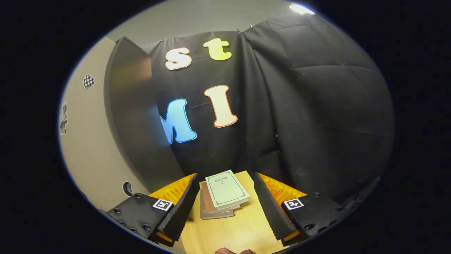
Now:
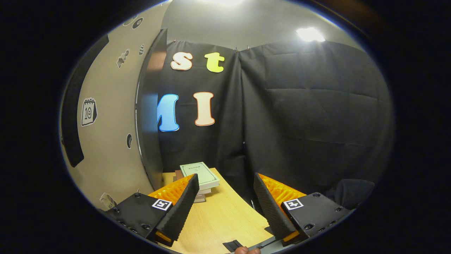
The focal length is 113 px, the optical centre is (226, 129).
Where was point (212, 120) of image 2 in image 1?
[235, 118]
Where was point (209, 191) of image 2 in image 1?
[238, 206]
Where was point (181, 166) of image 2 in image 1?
[207, 179]
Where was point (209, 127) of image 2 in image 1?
[232, 126]
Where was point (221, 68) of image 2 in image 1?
[228, 54]
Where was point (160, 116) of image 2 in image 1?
[172, 127]
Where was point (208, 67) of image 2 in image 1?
[213, 56]
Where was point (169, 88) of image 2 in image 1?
[173, 92]
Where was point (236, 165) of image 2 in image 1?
[270, 164]
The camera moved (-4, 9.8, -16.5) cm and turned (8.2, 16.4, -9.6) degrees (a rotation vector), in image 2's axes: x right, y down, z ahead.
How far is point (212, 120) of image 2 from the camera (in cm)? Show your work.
Match in image 1: (235, 118)
Lens distortion: small
Corrected for the turn = (235, 118) rotated by (-8.2, -16.4, 9.6) degrees = (203, 133)
Parallax in y = 133 - 120 = 13 px
Pixels from centre = 133 - 129 = 4 px
Depth = (focal length * move down - pixels from centre * move ahead) / parallax = (113 * 9.8 - 4 * (-16.5)) / 13 = (1107.4 - (-66)) / 13 = 1173.4 / 13 = 90.3 cm
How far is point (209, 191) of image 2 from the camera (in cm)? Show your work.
Match in image 1: (238, 206)
Lens distortion: too large to triangulate
Depth by eye ≈ 51.3 cm
